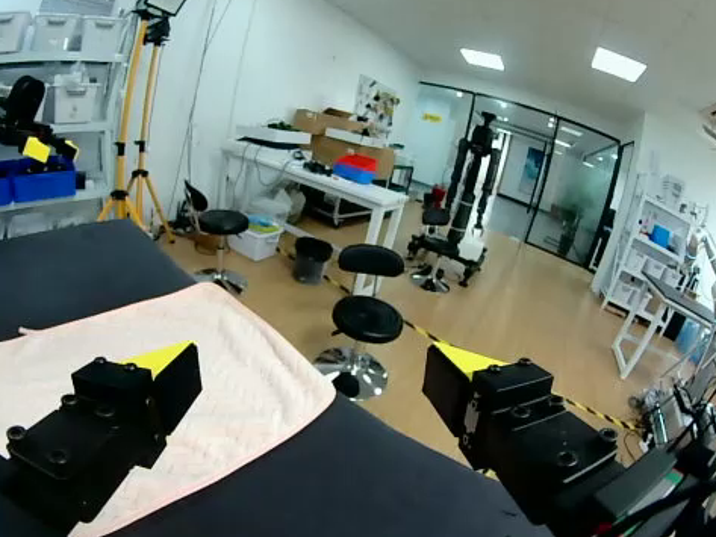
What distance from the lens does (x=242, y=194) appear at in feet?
7.771

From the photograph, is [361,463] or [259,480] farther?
[361,463]

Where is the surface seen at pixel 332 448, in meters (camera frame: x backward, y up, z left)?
(-0.349, -0.223, 0.025)

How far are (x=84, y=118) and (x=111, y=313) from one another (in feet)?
5.308

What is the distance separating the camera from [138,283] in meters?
0.513

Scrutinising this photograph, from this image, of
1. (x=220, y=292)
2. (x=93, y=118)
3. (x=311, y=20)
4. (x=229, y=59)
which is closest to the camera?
(x=220, y=292)

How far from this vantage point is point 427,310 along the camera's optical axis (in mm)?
2115

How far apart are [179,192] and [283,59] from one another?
4.662 ft

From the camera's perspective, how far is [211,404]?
1.150ft

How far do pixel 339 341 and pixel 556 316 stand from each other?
2.013m

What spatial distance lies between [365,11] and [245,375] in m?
3.340

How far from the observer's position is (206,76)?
69.02 inches

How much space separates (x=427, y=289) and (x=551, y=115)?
289.5cm

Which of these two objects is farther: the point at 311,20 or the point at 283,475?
the point at 311,20

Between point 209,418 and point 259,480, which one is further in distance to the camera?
point 209,418

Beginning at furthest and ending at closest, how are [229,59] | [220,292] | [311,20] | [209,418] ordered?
[311,20] > [229,59] > [220,292] > [209,418]

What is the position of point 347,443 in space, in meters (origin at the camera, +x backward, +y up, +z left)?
(-0.361, -0.223, 0.007)

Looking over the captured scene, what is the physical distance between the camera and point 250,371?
0.424 m

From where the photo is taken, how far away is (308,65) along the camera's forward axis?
8.006ft

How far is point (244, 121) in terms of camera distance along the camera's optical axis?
2189mm

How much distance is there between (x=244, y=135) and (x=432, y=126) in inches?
113.90

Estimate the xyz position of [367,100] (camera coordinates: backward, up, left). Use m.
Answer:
(-3.297, 1.910, -0.148)

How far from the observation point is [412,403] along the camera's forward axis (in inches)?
53.13
